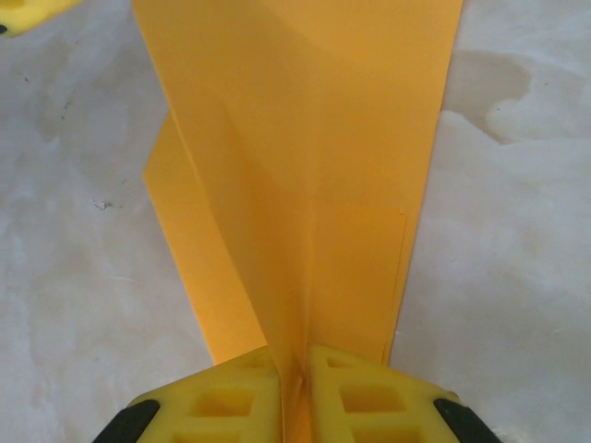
Question: Can you tell if point (86, 72) is closer to the camera than point (346, 319)?
Answer: No

Question: Please estimate how far point (86, 72) lies from point (318, 88). (Unit: m)
Answer: 0.112 meters

Question: What's the range from the camera to point (373, 307)? (Unit: m)
Answer: 0.095 meters

Question: I'd like to know the distance between point (373, 307) and point (301, 126). (Unit: m)
Answer: 0.060 meters

Question: depth from camera for point (337, 37)
(Unit: m)
Answer: 0.124 meters

Question: Measure point (346, 319) to point (324, 214), straight line. (Unit: m)
Answer: 0.030 meters

Question: What depth would a depth sensor at the camera report for point (318, 88)? (Unit: m)
Answer: 0.119 meters

Question: Please tell me the depth of point (301, 126) as seen from the camera. (Unit: m)
Answer: 0.117 meters

